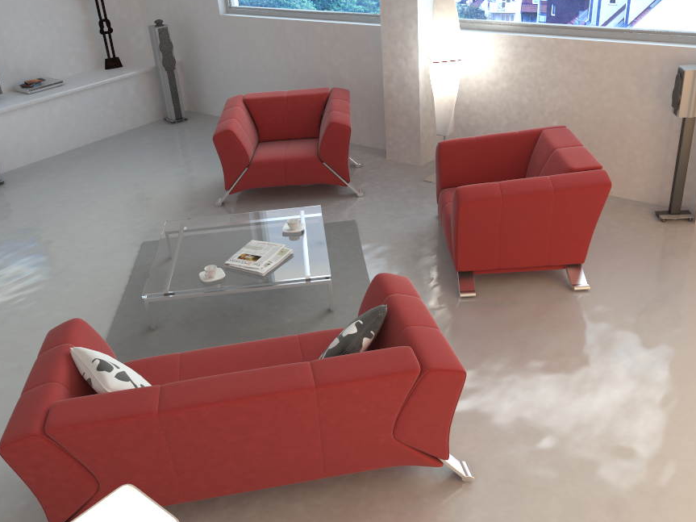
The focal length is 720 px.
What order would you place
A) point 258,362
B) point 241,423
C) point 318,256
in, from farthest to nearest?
point 318,256 > point 258,362 > point 241,423

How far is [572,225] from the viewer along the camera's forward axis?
14.6 feet

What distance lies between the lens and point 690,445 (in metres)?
3.33

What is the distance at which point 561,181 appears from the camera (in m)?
4.36

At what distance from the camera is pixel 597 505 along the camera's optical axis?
10.0 feet

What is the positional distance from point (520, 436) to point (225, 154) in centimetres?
355

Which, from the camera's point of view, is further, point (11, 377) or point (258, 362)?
point (11, 377)

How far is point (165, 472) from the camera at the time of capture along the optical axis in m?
2.84

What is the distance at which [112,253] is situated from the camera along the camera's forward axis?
5504mm

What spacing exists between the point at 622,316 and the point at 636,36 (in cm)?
227

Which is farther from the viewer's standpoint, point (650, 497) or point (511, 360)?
point (511, 360)

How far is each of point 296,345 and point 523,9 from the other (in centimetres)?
371

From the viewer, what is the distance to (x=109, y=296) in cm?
491

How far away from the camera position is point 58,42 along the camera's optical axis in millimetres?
8082

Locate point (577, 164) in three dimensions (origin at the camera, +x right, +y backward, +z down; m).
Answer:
(1.43, -4.49, -0.60)

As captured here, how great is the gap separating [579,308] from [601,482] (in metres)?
1.44

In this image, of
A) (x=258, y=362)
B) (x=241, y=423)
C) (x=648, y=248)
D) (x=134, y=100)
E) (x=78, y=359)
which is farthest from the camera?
(x=134, y=100)

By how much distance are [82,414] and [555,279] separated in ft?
10.4

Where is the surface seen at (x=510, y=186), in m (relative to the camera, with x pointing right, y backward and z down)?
(0.99, -4.38, -0.45)

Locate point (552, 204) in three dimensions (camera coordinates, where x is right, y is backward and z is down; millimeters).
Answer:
(1237, -4362, -342)

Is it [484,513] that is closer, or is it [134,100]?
[484,513]

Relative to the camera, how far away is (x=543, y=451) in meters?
3.36

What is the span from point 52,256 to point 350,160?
2888 mm
